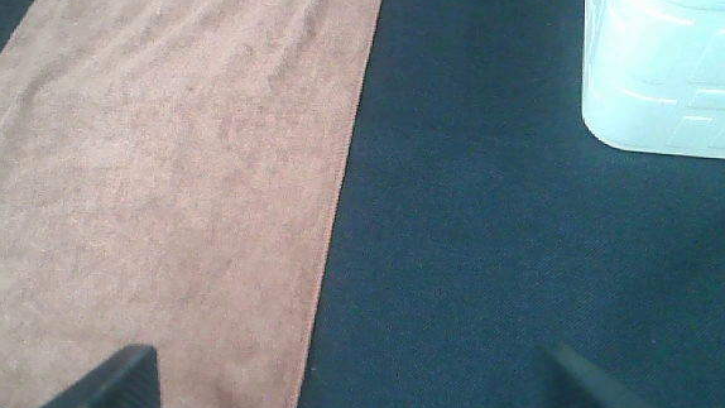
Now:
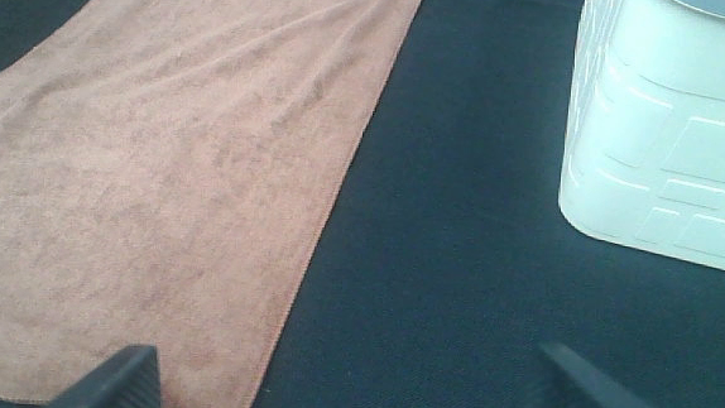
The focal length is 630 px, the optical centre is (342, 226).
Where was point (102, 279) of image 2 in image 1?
[138, 282]
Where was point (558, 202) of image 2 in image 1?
[582, 115]
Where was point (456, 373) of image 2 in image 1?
[493, 323]
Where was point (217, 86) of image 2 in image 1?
[205, 42]
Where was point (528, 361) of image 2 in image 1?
[564, 299]
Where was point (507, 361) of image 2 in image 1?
[542, 303]
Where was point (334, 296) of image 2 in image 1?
[361, 261]
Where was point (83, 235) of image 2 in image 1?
[110, 238]
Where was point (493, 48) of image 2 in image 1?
out of view
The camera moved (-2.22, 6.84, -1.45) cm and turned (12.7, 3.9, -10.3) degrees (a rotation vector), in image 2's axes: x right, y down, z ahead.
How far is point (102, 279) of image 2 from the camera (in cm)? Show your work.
Match in image 1: (138, 282)
Lens distortion: small
With the camera's turn undone = (138, 282) rotated by (-12.7, -3.9, 10.3) degrees = (60, 386)
Parallax in y = 386 - 279 = 107 px
Pixels from centre = 386 - 226 = 160 px
Depth = (focal length * move down - pixels from centre * move ahead) / parallax = (630 * 6.84 - 160 * (-1.45)) / 107 = (4309.2 - (-232)) / 107 = 4541.2 / 107 = 42.4 cm
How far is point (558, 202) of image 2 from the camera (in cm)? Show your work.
Match in image 1: (582, 115)
Lens distortion: small
With the camera's turn undone = (582, 115) rotated by (-12.7, -3.9, 10.3) degrees = (536, 295)
Parallax in y = 295 - 202 = 93 px
Pixels from centre = 295 - 226 = 69 px
Depth = (focal length * move down - pixels from centre * move ahead) / parallax = (630 * 6.84 - 69 * (-1.45)) / 93 = (4309.2 - (-100.05)) / 93 = 4409.25 / 93 = 47.4 cm
